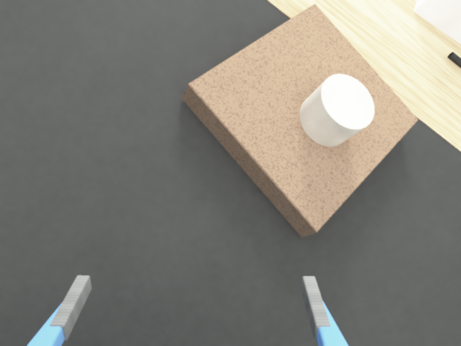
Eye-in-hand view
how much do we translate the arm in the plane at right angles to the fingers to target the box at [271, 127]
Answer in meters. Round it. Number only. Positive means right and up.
0.04, 0.03
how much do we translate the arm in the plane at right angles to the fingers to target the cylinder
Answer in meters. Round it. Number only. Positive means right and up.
0.08, 0.04
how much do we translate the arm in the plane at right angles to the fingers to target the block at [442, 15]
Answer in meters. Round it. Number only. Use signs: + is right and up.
0.23, 0.09
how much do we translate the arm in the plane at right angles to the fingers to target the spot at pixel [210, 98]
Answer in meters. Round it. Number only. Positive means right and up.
0.00, 0.05
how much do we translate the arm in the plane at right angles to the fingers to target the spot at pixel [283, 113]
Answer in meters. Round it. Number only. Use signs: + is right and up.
0.05, 0.03
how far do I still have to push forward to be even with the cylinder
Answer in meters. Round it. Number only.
0.11
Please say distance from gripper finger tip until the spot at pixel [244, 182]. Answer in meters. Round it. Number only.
0.12
